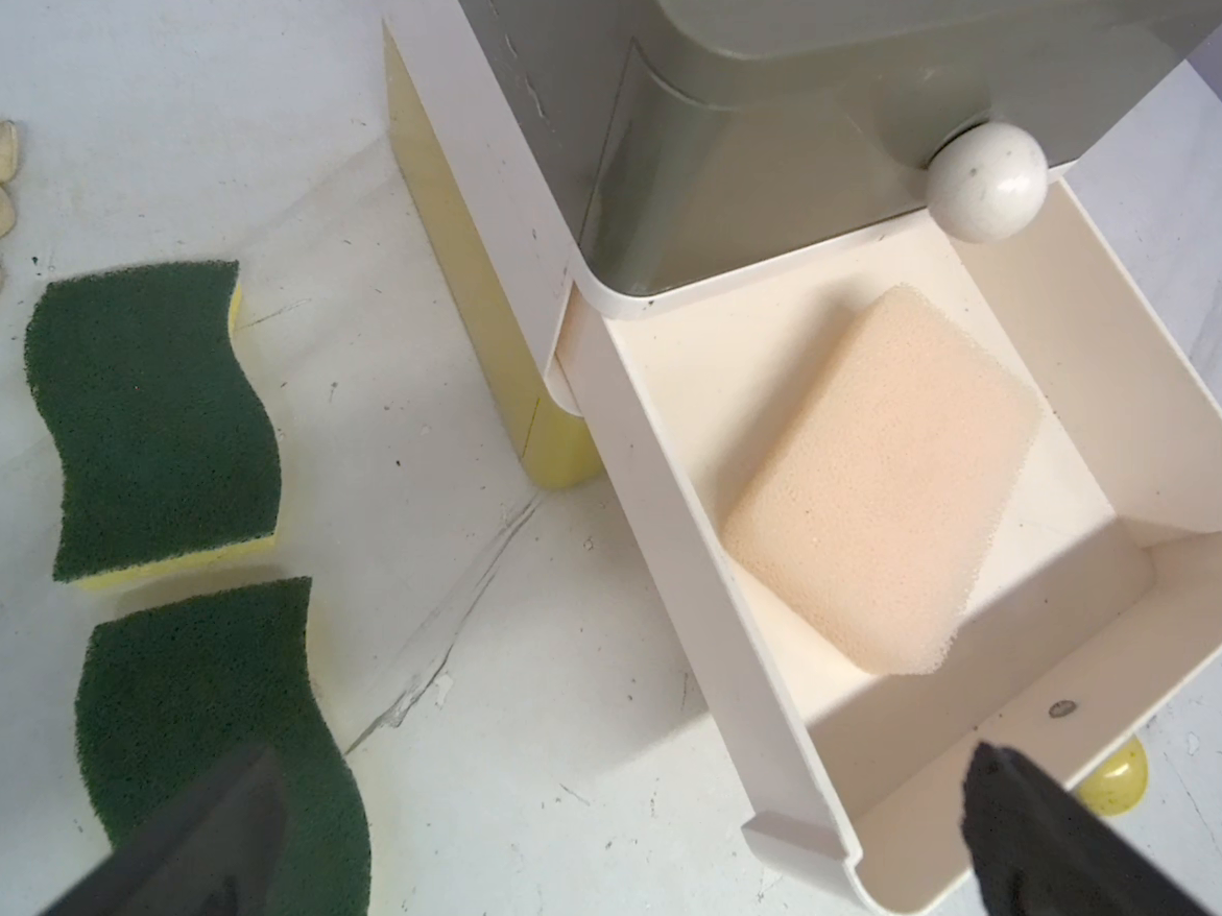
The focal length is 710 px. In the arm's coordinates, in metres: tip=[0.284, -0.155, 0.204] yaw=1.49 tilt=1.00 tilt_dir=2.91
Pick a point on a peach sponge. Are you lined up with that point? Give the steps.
Peach sponge: pixel (884, 488)
Where the gripper would land if lowered straight down: (512, 801)
Offset right in the picture ≈ 0.107 m
Offset up in the picture ≈ 0.083 m
Picture right, in the arm's axes = (cos(yaw), sin(yaw)) = (cos(1.49), sin(1.49)) = (0.081, 0.997)
Picture up, in the arm's axes = (-sin(yaw), cos(yaw)) = (-0.997, 0.081)
Move = offset right * picture right + offset up * picture up = 0.107 * (0.081, 0.997) + 0.083 * (-0.997, 0.081) = (-0.074, 0.113) m
Target = tip + move = (0.284, -0.155) + (-0.074, 0.113) = (0.210, -0.042) m
Length of the move = sqrt((-0.074)^2 + 0.113^2) = 0.135 m
Lined up (within 0.02 m)? 0.135 >= 0.02, so no
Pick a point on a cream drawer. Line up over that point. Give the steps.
Cream drawer: pixel (1220, 597)
Where the gripper would land if lowered straight down: (512, 801)
Offset right in the picture ≈ 0.224 m
Offset up in the picture ≈ 0.054 m
Picture right, in the arm's axes = (cos(yaw), sin(yaw)) = (cos(1.49), sin(1.49)) = (0.081, 0.997)
Picture up, in the arm's axes = (-sin(yaw), cos(yaw)) = (-0.997, 0.081)
Move = offset right * picture right + offset up * picture up = 0.224 * (0.081, 0.997) + 0.054 * (-0.997, 0.081) = (-0.036, 0.228) m
Target = tip + move = (0.284, -0.155) + (-0.036, 0.228) = (0.248, 0.073) m
Length of the move = sqrt((-0.036)^2 + 0.228^2) = 0.231 m
Lined up already (within 0.02 m)? 0.231 >= 0.02, so no
